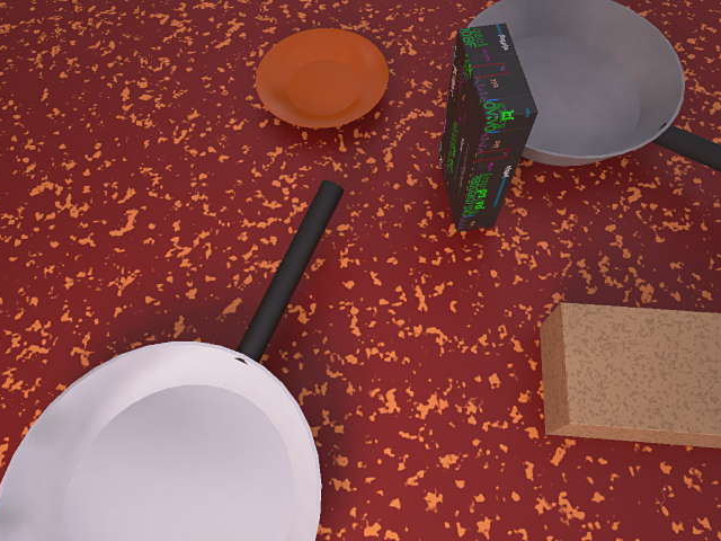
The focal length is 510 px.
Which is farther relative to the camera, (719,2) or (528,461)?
(719,2)

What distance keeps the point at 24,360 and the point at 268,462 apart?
248 mm

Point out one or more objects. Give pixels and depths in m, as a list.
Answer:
- pan (622, 95): 0.565 m
- plate (321, 78): 0.595 m
- box (483, 124): 0.361 m

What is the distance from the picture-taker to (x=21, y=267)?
0.515 m

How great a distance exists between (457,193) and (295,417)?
24.8cm

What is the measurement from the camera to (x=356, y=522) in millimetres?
404

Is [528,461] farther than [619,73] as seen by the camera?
No

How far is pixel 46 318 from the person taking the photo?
0.491 m

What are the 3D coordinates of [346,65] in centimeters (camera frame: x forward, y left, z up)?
(60.2, 1.6, 24.2)

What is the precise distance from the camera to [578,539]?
39.0 centimetres

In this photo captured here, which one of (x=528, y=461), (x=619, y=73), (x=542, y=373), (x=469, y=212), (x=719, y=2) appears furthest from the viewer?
(x=719, y=2)

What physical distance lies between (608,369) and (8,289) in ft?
1.797

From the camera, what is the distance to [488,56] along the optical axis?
0.379m

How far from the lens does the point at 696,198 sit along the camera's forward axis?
0.509m

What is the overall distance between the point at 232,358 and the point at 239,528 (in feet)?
0.432

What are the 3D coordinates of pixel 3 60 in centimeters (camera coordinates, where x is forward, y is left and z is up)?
(63.6, 43.3, 25.6)

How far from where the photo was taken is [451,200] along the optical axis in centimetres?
51.0

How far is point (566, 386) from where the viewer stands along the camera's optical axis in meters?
0.379
